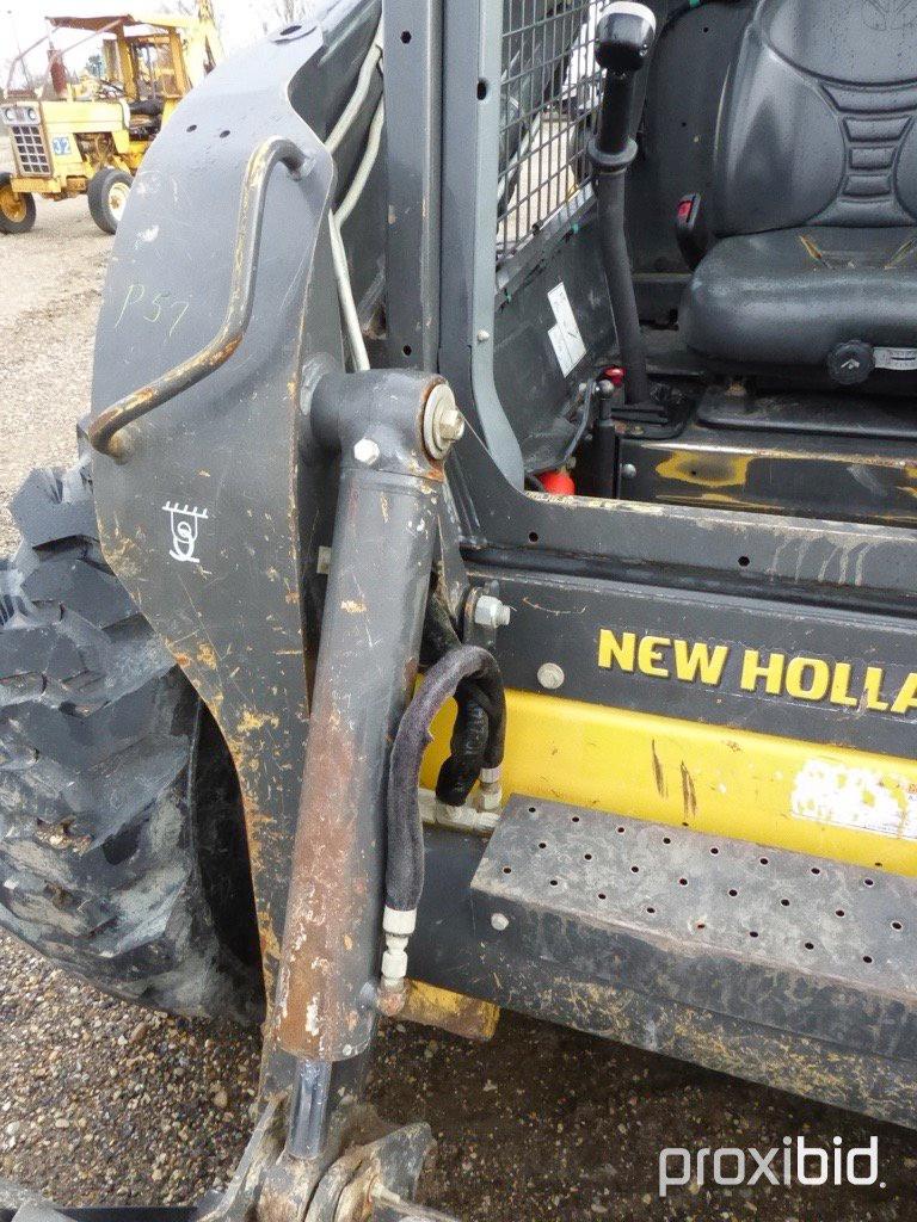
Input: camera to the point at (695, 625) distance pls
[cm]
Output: I'd estimate 151.0 centimeters.
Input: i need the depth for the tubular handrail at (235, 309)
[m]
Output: Somewhere near 1.221 meters.
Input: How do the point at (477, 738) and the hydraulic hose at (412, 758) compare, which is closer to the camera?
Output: The hydraulic hose at (412, 758) is closer to the camera.
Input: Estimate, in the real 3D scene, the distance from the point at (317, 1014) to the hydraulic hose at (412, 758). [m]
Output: Estimated: 0.227 meters.
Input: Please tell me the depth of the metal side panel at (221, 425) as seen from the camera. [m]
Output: Approximately 1.307 meters.
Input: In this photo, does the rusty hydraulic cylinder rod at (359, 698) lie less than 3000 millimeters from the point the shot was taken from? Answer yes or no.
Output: Yes.
